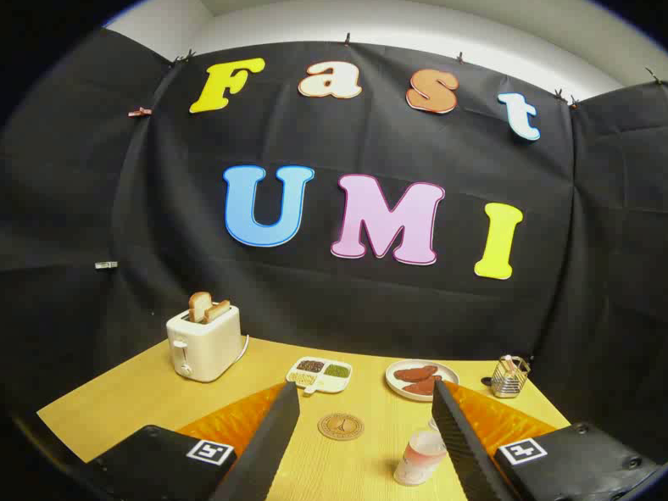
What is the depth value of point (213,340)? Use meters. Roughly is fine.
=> About 0.58 m
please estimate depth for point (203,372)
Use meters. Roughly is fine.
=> About 0.55 m
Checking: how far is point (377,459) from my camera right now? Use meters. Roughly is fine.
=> About 0.35 m
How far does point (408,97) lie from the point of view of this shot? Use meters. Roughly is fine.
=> About 0.89 m
